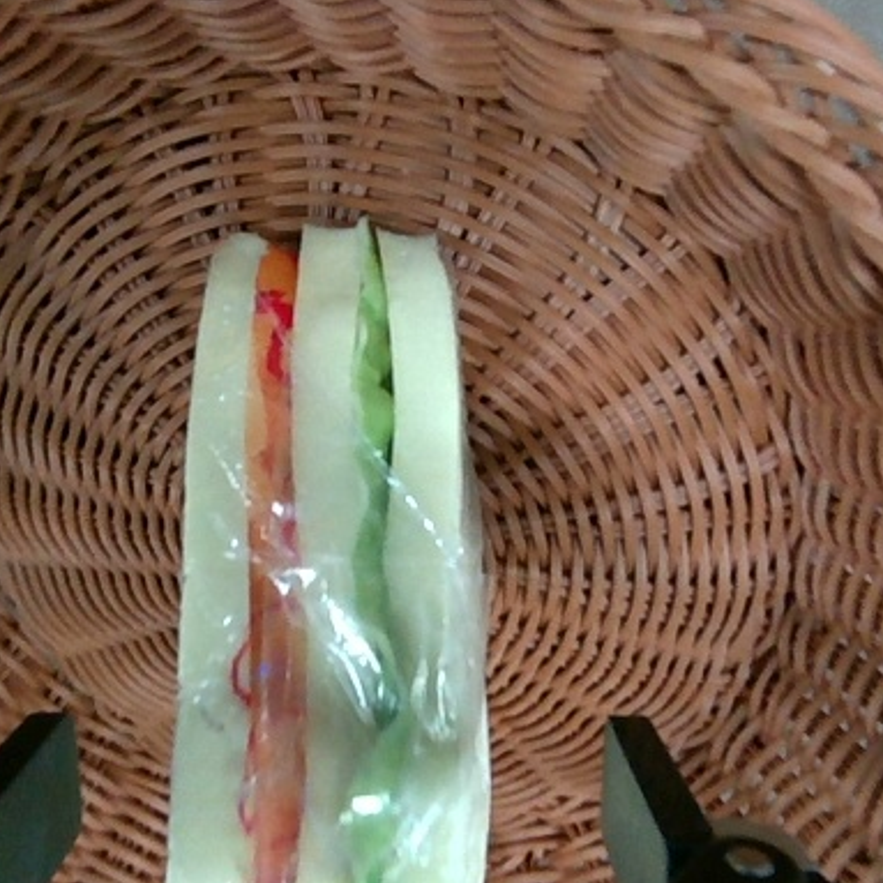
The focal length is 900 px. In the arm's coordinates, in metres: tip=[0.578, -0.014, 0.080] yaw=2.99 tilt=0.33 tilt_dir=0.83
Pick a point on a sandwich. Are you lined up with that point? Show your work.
Sandwich: at (326, 635)
Going straight down, the gripper lands at: (347, 727)
Error right in the picture: about -0.002 m
Error up in the picture: about 0.025 m
Picture right, in the arm's axes = (cos(yaw), sin(yaw)) = (cos(2.99), sin(2.99)) = (-0.989, 0.151)
Picture up, in the arm's axes = (-sin(yaw), cos(yaw)) = (-0.151, -0.989)
Move = error right * picture right + error up * picture up = -0.002 * (-0.989, 0.151) + 0.025 * (-0.151, -0.989) = (-0.002, -0.025) m
Target = tip + move = (0.578, -0.014) + (-0.002, -0.025) = (0.576, -0.039) m
Length of the move = sqrt((-0.002)^2 + (-0.025)^2) = 0.025 m
Lined up (within 0.02 m)? 0.025 >= 0.02, so no
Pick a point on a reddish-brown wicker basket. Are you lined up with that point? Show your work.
Reddish-brown wicker basket: at (780, 453)
Going straight down, the gripper lands at: (347, 727)
Error right in the picture: about 0.082 m
Error up in the picture: about 0.031 m
Picture right, in the arm's axes = (cos(yaw), sin(yaw)) = (cos(2.99), sin(2.99)) = (-0.989, 0.151)
Picture up, in the arm's axes = (-sin(yaw), cos(yaw)) = (-0.151, -0.989)
Move = error right * picture right + error up * picture up = 0.082 * (-0.989, 0.151) + 0.031 * (-0.151, -0.989) = (-0.086, -0.018) m
Target = tip + move = (0.578, -0.014) + (-0.086, -0.018) = (0.492, -0.032) m
Length of the move = sqrt((-0.086)^2 + (-0.018)^2) = 0.088 m
Lined up (within 0.02 m)? 0.088 >= 0.02, so no
